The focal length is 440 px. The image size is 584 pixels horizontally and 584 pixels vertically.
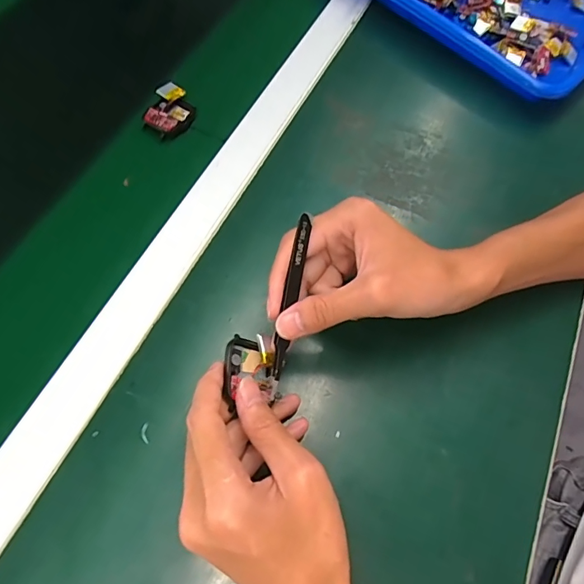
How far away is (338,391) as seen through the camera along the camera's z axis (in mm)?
321

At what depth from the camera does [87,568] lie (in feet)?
0.88

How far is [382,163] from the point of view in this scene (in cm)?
41.5

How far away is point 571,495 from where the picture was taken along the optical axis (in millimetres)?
451

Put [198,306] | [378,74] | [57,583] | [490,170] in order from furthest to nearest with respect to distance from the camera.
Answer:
[378,74]
[490,170]
[198,306]
[57,583]

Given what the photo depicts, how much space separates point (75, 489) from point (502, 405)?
0.30 m

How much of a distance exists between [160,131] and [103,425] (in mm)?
263

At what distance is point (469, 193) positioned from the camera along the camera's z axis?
0.41 m

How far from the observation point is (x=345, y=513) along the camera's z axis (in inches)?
11.24

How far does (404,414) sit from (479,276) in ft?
0.37

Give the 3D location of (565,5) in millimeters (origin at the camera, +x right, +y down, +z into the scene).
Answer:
(320, -335, 516)

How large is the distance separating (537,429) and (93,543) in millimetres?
307

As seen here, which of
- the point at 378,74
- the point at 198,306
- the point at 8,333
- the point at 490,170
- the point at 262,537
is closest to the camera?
the point at 262,537

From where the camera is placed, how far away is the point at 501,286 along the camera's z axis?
300 mm

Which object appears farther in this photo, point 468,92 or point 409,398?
point 468,92

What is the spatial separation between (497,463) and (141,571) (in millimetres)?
240

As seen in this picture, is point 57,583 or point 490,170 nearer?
point 57,583

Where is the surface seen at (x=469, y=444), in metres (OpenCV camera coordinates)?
(0.124, 0.107, 0.309)

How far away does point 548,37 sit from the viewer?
18.67 inches

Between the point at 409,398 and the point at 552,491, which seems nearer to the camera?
the point at 409,398

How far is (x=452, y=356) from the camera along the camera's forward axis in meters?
0.34

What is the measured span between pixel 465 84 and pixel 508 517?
1.379 feet

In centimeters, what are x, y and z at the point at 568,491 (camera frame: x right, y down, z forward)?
(28.5, 20.6, 45.5)
